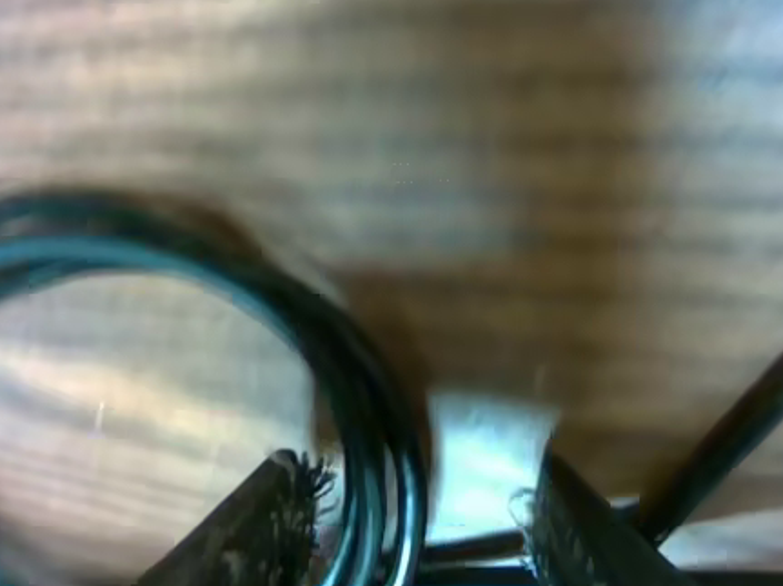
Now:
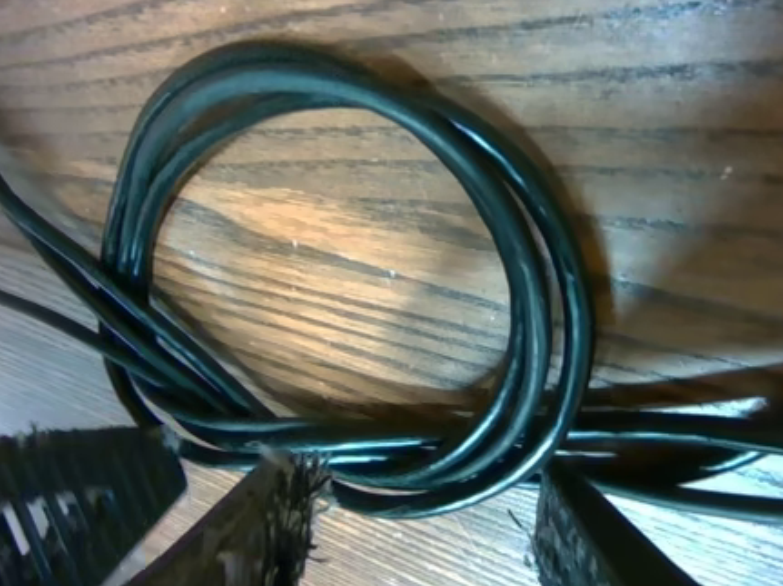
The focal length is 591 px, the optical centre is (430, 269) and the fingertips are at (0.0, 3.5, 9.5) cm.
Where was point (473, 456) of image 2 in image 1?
out of view
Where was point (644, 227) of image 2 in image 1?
[469, 414]
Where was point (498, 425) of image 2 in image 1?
out of view
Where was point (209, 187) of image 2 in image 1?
out of view
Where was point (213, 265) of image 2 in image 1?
out of view
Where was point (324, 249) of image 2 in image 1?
[133, 427]
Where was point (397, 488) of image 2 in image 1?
out of view
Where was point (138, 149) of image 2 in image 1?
out of view
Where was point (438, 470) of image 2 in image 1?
out of view
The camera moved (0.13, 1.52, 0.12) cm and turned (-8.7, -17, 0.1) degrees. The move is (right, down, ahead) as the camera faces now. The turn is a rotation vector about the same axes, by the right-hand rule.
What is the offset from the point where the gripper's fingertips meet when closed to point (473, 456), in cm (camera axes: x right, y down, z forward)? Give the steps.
Same point in image 1: out of view, so can't triangulate
Depth ≈ 11.8 cm
Right of the camera = (x − centre x) × depth / focal length = (473 − 430) × 11.8 / 591 = 0.9 cm
Down from the camera = (y − centre y) × depth / focal length = (456 − 269) × 11.8 / 591 = 3.7 cm
From the fingertips = (right, down, depth) − fingertips = (0.9, 3.7, 11.8) − (0.0, 3.5, 9.5) = (0.9, 0.2, 2.3) cm
Between the fingers? no
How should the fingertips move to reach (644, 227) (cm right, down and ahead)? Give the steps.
Same point in image 1: (469, 414)
Lens distortion: small
With the camera's turn undone = (469, 414) rotated by (8.7, 17, -0.1) degrees = (651, 327)
Shift in y = 327 − 227 = 100 px
Pixels from centre = 327 − 269 = 58 px
Depth = (focal length × move down − pixels from centre × move ahead) / shift = (591 × 1.52 − 58 × 0.12) / 100 = (898.32 − 6.96) / 100 = 891.36 / 100 = 8.9 cm
Right of the camera = (x − centre x) × depth / focal length = (644 − 430) × 8.9 / 591 = 3.2 cm
Down from the camera = (y − centre y) × depth / focal length = (227 − 269) × 8.9 / 591 = -0.6 cm
From the fingertips = (right, down, depth) − fingertips = (3.2, -0.6, 8.9) − (0.0, 3.5, 9.5) = (3.2, -4.1, -0.6) cm
Between the fingers? no
